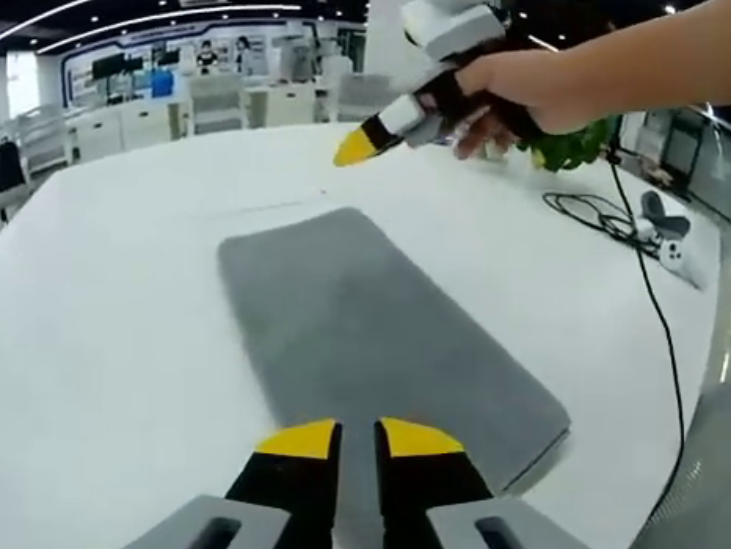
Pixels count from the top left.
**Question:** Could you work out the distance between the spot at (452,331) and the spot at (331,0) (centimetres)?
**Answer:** Approximately 630.8 centimetres.

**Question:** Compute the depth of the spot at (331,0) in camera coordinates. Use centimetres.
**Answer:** Approximately 432.5 centimetres.

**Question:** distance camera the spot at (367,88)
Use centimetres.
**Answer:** Approximately 271.7 centimetres.

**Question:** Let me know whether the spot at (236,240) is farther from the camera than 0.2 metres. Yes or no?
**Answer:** Yes.

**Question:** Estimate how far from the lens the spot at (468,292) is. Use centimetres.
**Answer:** Approximately 34.6 centimetres.

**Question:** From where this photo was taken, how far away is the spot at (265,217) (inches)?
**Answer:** Approximately 17.7 inches.

